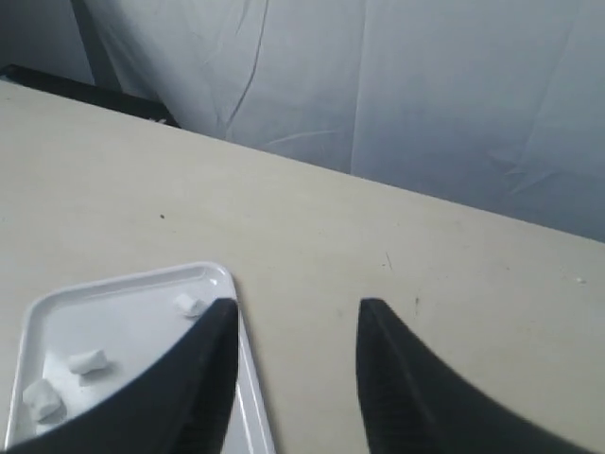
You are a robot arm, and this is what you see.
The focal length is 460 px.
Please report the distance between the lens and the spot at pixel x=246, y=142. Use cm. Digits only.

88.7

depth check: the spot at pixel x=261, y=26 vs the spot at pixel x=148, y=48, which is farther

spot at pixel x=148, y=48

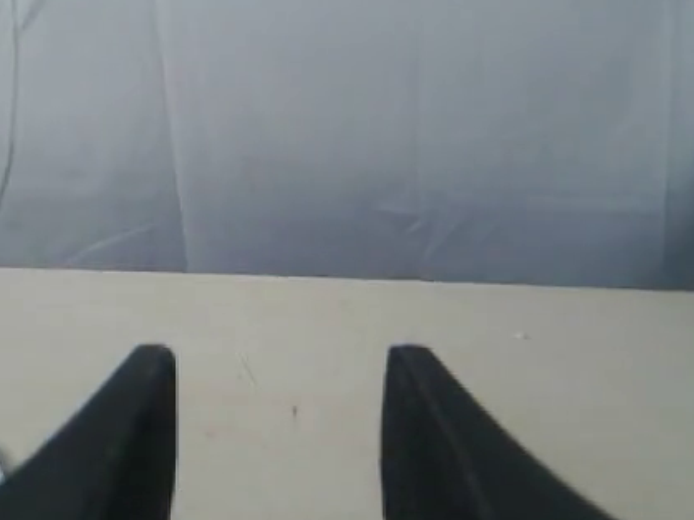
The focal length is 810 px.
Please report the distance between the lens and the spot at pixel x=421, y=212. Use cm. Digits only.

79.4

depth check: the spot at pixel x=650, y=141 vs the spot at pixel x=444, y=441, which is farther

spot at pixel x=650, y=141

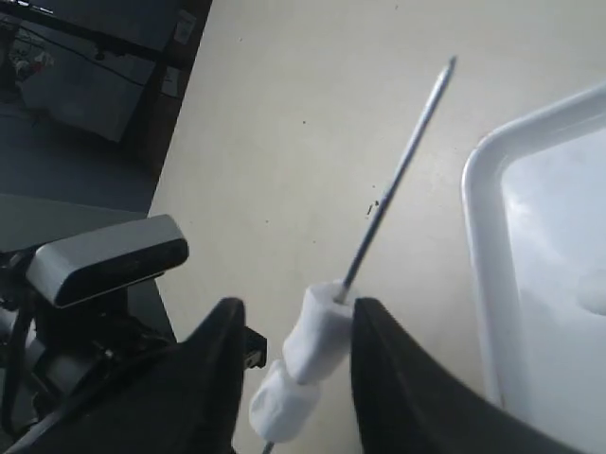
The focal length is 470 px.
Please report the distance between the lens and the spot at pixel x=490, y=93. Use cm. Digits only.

27.1

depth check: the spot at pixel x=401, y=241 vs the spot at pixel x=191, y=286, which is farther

spot at pixel x=191, y=286

